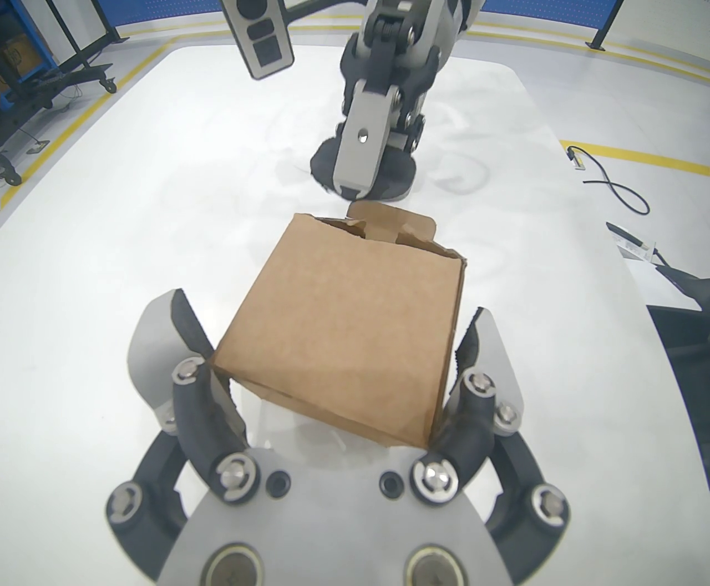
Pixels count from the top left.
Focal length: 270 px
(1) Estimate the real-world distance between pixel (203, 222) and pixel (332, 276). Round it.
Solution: Looks like 18 centimetres.
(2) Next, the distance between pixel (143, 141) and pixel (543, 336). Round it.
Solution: Somewhere around 45 centimetres.
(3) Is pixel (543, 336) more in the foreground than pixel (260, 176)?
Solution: Yes.
